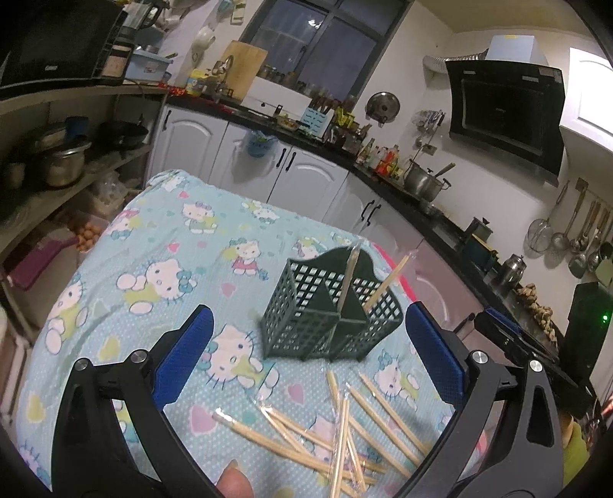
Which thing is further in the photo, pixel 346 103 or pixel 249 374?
pixel 346 103

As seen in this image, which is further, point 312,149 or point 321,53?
point 321,53

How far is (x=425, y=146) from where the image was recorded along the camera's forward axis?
162.3cm

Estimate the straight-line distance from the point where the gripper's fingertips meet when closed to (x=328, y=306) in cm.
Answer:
17.2

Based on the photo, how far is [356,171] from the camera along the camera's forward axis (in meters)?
1.416

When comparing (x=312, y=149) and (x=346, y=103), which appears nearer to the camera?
(x=312, y=149)

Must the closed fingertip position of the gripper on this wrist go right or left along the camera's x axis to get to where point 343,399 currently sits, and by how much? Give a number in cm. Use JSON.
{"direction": "right", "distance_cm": 5.2}

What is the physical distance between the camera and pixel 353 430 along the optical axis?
0.237m

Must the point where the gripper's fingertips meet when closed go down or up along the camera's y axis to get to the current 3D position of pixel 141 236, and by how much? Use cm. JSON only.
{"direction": "up", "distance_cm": 4.7}

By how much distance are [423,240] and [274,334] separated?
2.392 ft

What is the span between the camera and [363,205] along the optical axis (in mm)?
1257

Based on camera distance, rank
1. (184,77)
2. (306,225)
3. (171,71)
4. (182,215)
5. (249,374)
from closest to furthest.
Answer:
(249,374) → (182,215) → (306,225) → (171,71) → (184,77)

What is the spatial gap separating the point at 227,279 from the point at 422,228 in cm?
72.9

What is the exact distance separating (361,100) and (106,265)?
81.86 inches

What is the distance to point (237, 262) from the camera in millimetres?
432

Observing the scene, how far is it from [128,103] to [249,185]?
99.5 cm

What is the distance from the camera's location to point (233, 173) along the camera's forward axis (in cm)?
136.2

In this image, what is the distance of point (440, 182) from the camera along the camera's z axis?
1.139 m

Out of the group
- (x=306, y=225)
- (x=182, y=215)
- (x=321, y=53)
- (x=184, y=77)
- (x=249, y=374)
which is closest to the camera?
(x=249, y=374)

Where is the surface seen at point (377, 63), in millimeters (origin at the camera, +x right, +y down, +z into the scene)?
(621, -1563, 1536)

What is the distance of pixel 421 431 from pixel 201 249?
1.656ft

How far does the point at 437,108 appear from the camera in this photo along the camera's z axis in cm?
154.1

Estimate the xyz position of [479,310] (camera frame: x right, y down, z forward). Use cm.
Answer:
(49.9, 19.3, 52.6)

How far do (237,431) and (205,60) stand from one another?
6.886 ft

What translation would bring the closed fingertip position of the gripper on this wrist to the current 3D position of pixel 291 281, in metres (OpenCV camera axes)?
(-0.017, 0.008, 0.139)

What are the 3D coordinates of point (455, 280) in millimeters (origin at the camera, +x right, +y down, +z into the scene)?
(473, 116, 635)

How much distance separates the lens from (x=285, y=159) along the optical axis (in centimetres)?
137.5
